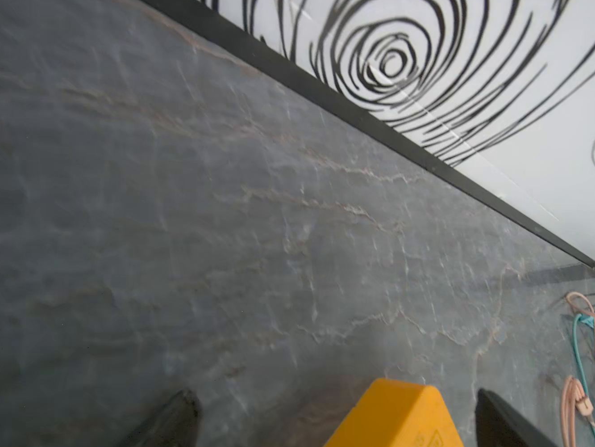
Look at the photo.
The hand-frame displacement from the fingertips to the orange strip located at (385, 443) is 19 mm right, 26 mm down and 4 mm forward.
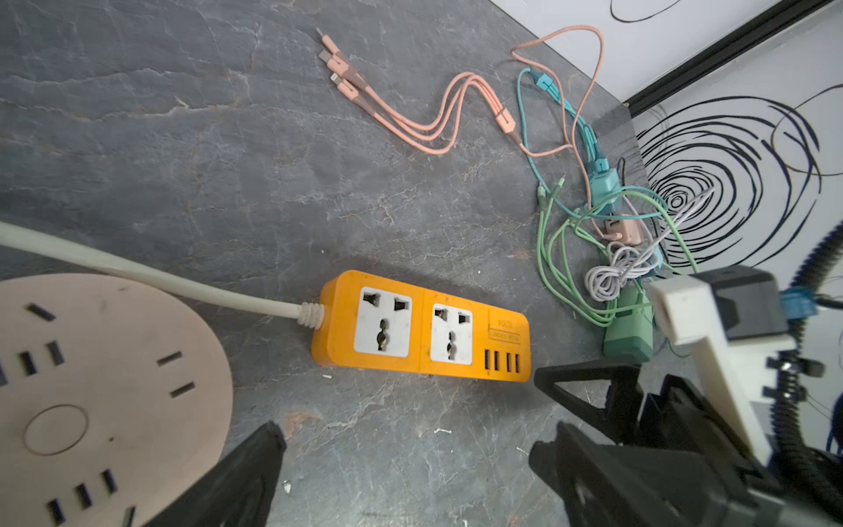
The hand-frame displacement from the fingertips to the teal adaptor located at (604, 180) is 245 mm right, 12 mm up and 322 mm forward.
